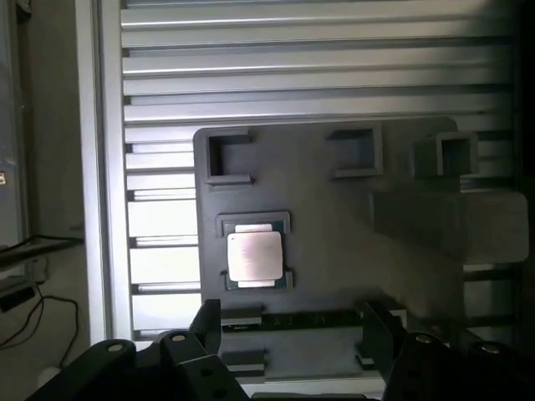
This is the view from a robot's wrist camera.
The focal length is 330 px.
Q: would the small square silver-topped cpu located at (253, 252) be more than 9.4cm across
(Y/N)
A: N
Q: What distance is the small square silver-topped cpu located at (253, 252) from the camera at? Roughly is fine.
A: approximately 0.25m
